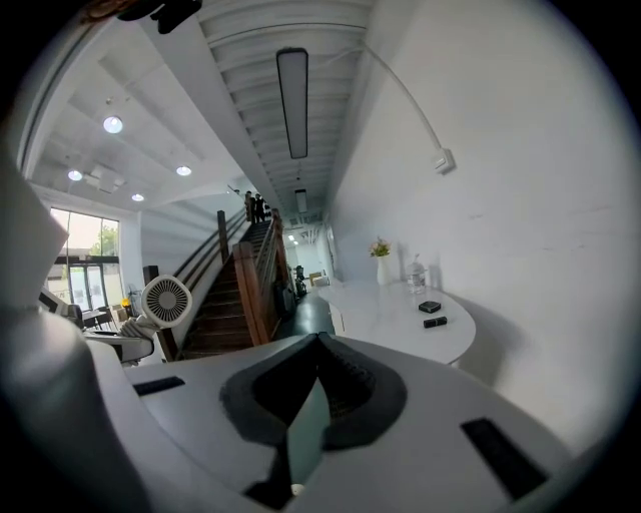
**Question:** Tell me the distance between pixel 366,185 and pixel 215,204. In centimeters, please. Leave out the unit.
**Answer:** 354

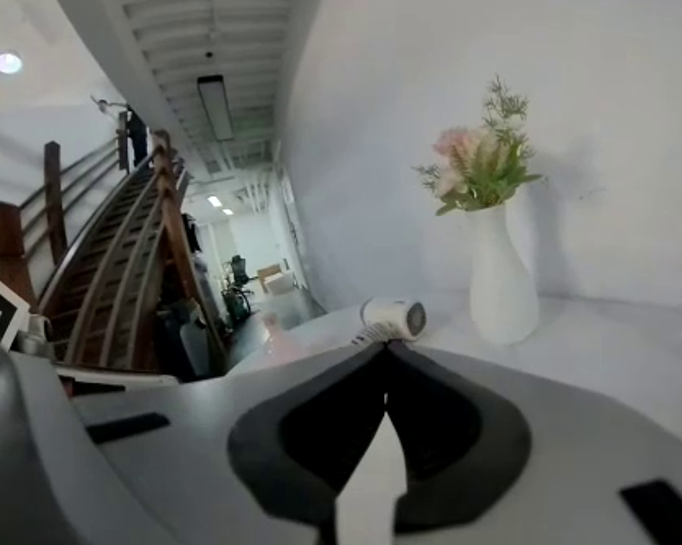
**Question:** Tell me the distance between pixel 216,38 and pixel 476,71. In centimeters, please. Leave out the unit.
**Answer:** 205

